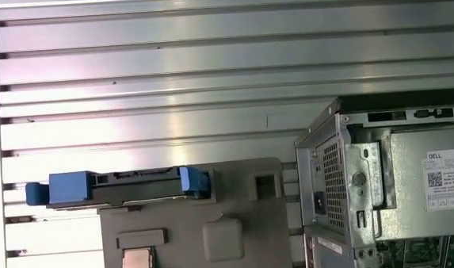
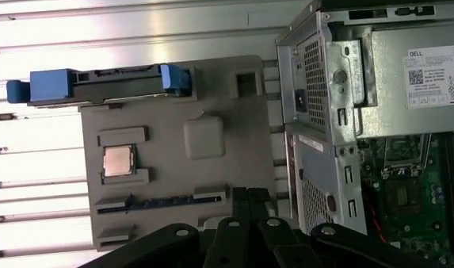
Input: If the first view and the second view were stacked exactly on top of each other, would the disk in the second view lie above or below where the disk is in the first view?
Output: above
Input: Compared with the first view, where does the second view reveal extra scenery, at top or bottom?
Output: bottom
